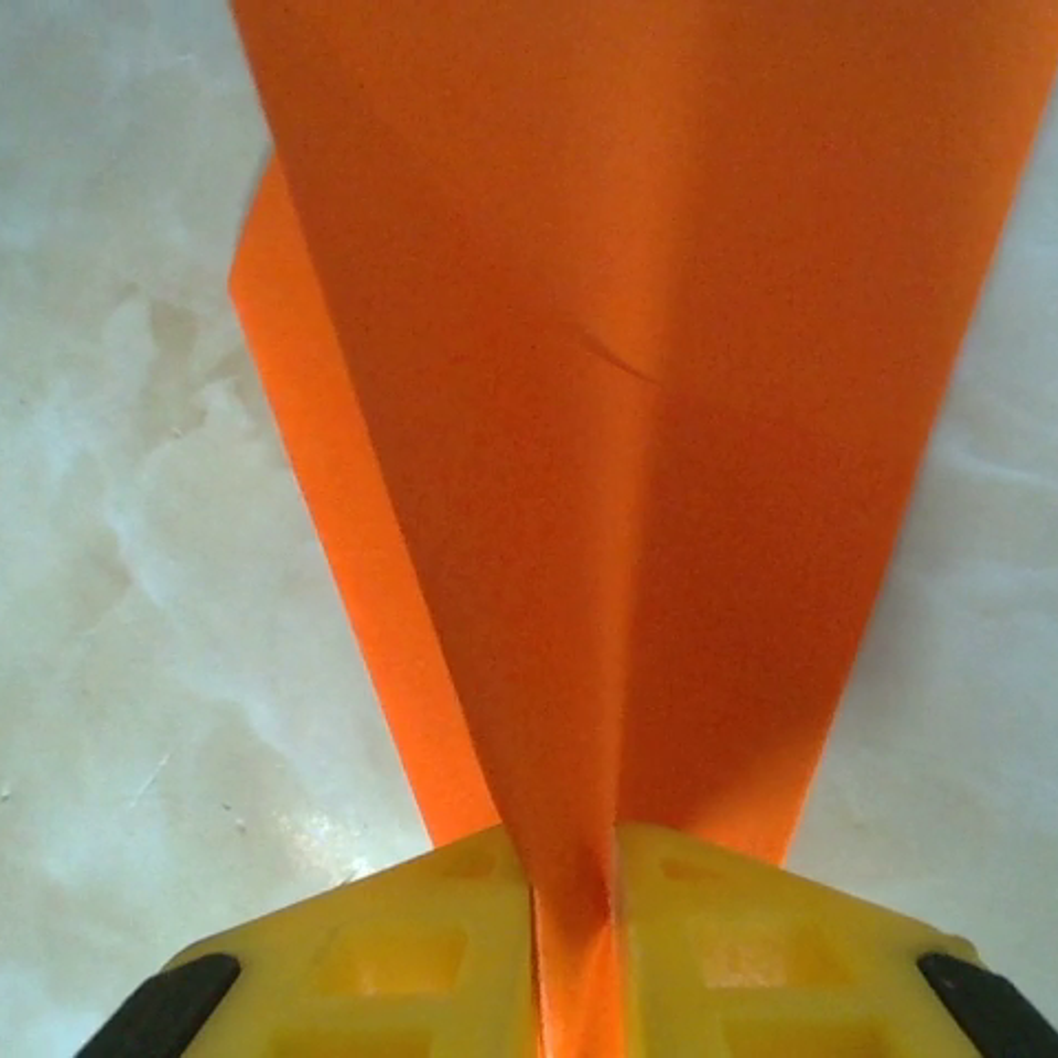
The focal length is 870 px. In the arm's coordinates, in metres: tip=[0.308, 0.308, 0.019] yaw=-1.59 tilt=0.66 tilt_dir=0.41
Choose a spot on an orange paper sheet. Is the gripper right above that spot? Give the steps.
Orange paper sheet: pixel (607, 281)
Spot straight below the gripper: (581, 865)
Error right in the image ≈ 0.003 m
Error up in the image ≈ 0.066 m
Image right, in the arm's axes = (cos(yaw), sin(yaw)) = (cos(-1.59), sin(-1.59)) = (-0.019, -1.000)
Image up, in the arm's axes = (-sin(yaw), cos(yaw)) = (1.000, -0.019)
Move = error right × image right + error up × image up = 0.003 × (-0.019, -1.000) + 0.066 × (1.000, -0.019) = (0.066, -0.004) m
Goal = tip + move = (0.308, 0.308) + (0.066, -0.004) = (0.374, 0.304) m
Length of the move = √(0.066² + (-0.004)²) = 0.066 m
Lined up (within 0.02 m)? 0.066 ≥ 0.02, so no
